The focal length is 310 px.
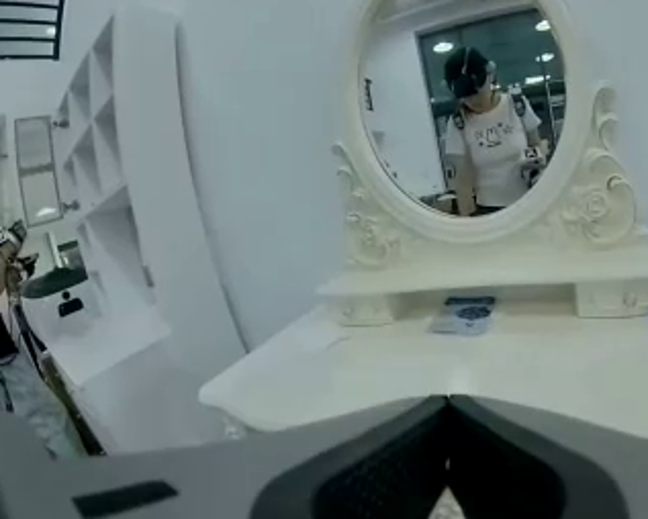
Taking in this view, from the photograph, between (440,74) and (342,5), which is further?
(342,5)

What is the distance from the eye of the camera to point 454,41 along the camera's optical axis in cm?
52.4

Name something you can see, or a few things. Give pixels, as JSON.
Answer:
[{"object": "oval mirror", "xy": [479, 111]}]

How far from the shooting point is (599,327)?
36.4 cm

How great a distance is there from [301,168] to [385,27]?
16.48 inches

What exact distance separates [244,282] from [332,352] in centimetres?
63.7

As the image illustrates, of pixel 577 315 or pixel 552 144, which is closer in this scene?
pixel 577 315

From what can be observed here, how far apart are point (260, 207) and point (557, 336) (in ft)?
2.894

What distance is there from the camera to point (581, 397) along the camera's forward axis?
0.896 feet

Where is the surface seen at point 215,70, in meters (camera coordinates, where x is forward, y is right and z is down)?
(0.997, -0.403, -0.616)

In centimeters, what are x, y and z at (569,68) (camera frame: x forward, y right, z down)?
(38.5, 42.2, -36.7)

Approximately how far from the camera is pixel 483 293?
611 millimetres

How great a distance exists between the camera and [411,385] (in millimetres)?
446

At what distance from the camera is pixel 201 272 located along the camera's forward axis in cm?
121.3

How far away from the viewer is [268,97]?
0.870 meters

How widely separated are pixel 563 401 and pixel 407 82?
68.0 cm

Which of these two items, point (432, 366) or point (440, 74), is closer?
point (432, 366)

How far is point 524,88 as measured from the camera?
0.466 meters
